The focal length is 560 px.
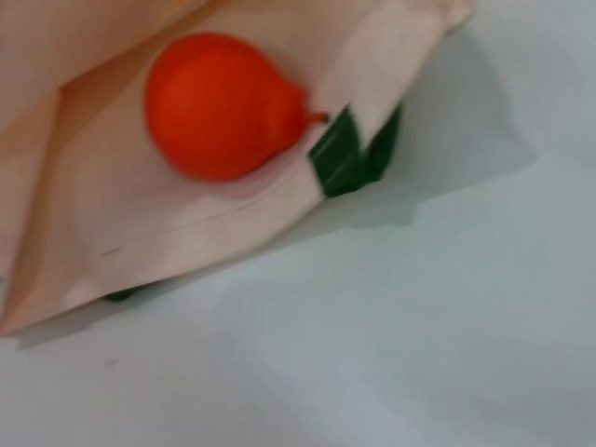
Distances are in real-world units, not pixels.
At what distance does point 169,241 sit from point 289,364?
10.6 centimetres

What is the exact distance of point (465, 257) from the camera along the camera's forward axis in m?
0.272

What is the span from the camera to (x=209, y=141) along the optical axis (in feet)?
0.994

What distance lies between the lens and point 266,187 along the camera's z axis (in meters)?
0.322

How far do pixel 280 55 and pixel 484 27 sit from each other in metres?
0.122

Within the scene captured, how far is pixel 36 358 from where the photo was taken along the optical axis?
1.074ft

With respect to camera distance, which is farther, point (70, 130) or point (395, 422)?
point (70, 130)

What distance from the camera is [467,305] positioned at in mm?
262

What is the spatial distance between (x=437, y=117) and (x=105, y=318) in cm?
22.0

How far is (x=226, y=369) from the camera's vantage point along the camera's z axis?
288 millimetres

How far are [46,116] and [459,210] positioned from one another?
0.892ft

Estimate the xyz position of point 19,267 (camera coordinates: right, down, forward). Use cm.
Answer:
(-16.2, 2.4, 32.4)

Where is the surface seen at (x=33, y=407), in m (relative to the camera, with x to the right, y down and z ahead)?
(-0.148, 0.100, 0.312)

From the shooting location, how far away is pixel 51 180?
375mm

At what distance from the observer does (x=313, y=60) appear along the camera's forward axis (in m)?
0.324

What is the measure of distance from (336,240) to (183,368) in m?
0.104

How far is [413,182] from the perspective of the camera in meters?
0.301

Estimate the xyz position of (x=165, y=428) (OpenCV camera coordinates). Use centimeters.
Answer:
(-6.9, 10.2, 28.3)

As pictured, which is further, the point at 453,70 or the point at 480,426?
the point at 453,70

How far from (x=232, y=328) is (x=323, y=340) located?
2.02 inches
